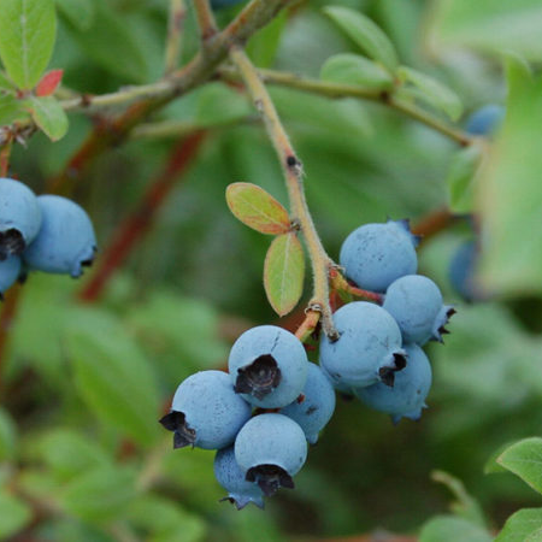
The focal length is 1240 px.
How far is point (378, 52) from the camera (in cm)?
25.8
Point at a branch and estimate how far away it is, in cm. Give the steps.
Position in the image: (294, 189)
Opposite edges: (241, 49), (337, 334)
Apparent span = sqrt((337 - 241)**2 + (334 - 49)**2) = 301 px
True span ~ 5.3 cm
Distance from the camera = focal length * true span / apparent span = 1240 * 5.3 / 301 = 21.8 cm
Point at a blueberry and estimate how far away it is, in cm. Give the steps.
Position in the image: (206, 411)
Opposite edges: (175, 432), (234, 393)
Apparent span = sqrt((234 - 175)**2 + (432 - 393)**2) = 71 px
True span ~ 1.2 cm
Distance from the camera = focal length * true span / apparent span = 1240 * 1.2 / 71 = 21.0 cm
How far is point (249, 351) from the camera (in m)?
0.20
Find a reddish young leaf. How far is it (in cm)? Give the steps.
Position in the image: (283, 272)
Opposite edges: (281, 316), (289, 231)
Apparent span = sqrt((289 - 281)**2 + (316 - 231)**2) = 85 px
True span ~ 1.5 cm
Distance from the camera = focal length * true span / apparent span = 1240 * 1.5 / 85 = 21.9 cm
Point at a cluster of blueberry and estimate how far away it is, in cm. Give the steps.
Position in the image: (307, 384)
Opposite edges: (216, 454), (430, 281)
Apparent span = sqrt((430 - 216)**2 + (454 - 281)**2) = 275 px
True span ~ 4.5 cm
Distance from the camera = focal length * true span / apparent span = 1240 * 4.5 / 275 = 20.3 cm
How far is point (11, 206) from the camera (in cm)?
21.9
